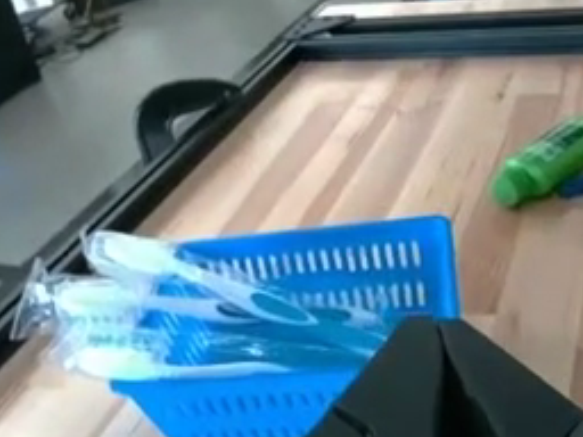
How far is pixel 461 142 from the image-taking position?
584 mm

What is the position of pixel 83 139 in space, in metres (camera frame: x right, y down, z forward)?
(-0.822, -0.312, 3.051)

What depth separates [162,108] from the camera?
0.69m

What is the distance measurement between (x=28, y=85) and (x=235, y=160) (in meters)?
3.35

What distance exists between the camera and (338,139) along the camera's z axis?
24.97 inches

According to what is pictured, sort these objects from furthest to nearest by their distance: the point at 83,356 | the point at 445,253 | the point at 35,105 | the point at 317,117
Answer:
the point at 35,105, the point at 317,117, the point at 445,253, the point at 83,356

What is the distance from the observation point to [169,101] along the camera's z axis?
68.7 centimetres

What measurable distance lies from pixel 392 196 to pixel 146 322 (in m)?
0.24

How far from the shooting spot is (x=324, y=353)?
331 millimetres

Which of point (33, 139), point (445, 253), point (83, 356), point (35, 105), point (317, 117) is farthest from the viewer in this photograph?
point (35, 105)

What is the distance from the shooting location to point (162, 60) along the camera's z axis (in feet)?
12.07

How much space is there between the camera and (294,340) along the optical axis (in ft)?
1.19

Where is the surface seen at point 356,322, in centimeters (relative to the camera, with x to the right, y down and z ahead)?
(3.5, 5.4, 38.5)

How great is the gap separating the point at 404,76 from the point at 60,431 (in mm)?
472

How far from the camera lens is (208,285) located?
1.186ft

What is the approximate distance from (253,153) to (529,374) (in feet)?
1.88

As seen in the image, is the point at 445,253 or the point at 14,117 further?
the point at 14,117

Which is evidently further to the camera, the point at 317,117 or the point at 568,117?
the point at 317,117

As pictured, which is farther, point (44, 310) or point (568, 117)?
point (568, 117)

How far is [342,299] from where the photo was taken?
0.41 m

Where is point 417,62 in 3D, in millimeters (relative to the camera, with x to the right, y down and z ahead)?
(130, -159, 747)

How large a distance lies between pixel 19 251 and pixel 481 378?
8.069 feet

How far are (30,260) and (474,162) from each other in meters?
1.99
